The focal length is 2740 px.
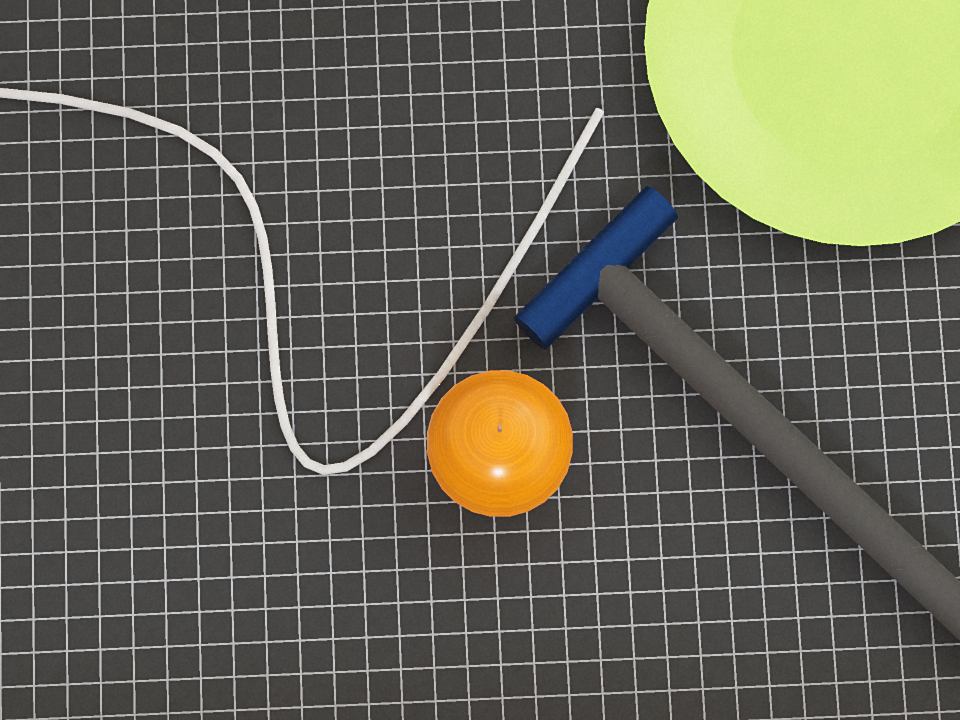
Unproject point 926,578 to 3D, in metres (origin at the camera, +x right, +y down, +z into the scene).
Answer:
(0.251, 0.123, 1.543)

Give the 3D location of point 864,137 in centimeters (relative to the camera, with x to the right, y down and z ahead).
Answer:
(22.7, -13.2, 162.1)

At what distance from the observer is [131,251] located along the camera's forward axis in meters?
1.613

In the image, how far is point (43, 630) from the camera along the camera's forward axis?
5.133 feet

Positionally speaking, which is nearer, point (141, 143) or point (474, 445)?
point (474, 445)

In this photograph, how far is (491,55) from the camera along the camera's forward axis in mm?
1638

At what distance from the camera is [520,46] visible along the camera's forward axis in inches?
64.53

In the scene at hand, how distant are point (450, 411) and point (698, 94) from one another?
254 millimetres

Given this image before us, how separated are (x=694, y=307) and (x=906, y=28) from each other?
21.3cm

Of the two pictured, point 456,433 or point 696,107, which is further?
point 696,107

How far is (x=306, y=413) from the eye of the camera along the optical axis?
159.1cm

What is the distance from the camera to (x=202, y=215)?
1617 millimetres

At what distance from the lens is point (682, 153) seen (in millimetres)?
1604

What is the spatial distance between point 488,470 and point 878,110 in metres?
0.332

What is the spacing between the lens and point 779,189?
1.606m

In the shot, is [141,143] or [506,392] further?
[141,143]

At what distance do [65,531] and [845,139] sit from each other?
51.1 centimetres
